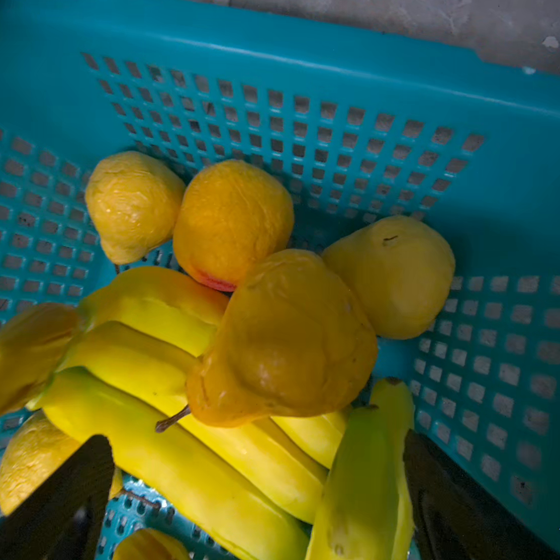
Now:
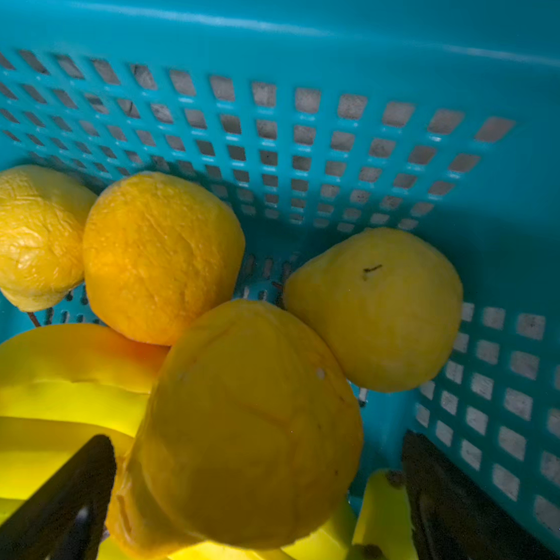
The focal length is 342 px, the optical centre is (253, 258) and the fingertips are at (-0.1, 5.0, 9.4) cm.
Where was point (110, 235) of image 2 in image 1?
[210, 197]
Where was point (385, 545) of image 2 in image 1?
[382, 405]
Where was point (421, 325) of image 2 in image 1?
[423, 281]
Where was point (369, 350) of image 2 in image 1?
[384, 296]
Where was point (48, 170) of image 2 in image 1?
[148, 156]
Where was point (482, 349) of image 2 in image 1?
[466, 307]
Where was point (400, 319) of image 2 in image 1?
[408, 274]
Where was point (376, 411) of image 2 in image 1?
[385, 360]
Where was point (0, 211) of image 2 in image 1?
[123, 178]
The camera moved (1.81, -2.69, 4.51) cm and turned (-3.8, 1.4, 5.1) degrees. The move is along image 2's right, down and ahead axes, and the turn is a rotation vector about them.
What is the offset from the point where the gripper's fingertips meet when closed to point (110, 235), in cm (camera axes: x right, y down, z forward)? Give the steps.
In image 1: (210, 197)
Lens distortion: small
Corrected for the turn = (210, 197) rotated by (3.8, -1.4, -5.1) degrees = (194, 178)
Disparity in x = 194 - 110 = 84 px
Pixels from centre = 194 - 253 = -59 px
Depth = (focal length * move right - pixels from centre * move ahead) / disparity = (342 * 1.81 - (-59) * 4.51) / 84 = (619.02 - (-266.09)) / 84 = 885.11 / 84 = 10.5 cm
Right of the camera = (x - centre x) * depth / focal length = (110 - 253) * 10.5 / 342 = -4.4 cm
Down from the camera = (y - centre y) * depth / focal length = (235 - 258) * 10.5 / 342 = -0.7 cm
From the fingertips = (right, down, depth) - fingertips = (-4.4, -0.7, 10.5) - (-0.1, 5.0, 9.4) = (-4.3, -5.7, 1.1) cm
Between the fingers? no
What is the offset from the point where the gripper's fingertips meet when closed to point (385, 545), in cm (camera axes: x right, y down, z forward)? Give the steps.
In image 1: (382, 405)
Lens distortion: small
Corrected for the turn = (382, 405) rotated by (3.8, -1.4, -5.1) degrees = (381, 367)
Disparity in y = 367 - 545 = -178 px
Pixels from centre = 367 - 258 = 109 px
Depth = (focal length * move down - pixels from centre * move ahead) / disparity = (342 * (-2.69) - 109 * 4.51) / (-178) = (-919.98 - 491.59) / (-178) = -1411.57 / (-178) = 7.9 cm
Right of the camera: about 3.1 cm
Down from the camera: about 6.3 cm
From the fingertips = (right, down, depth) - fingertips = (3.1, 6.3, 7.9) - (-0.1, 5.0, 9.4) = (3.2, 1.3, -1.5) cm
Between the fingers? maybe
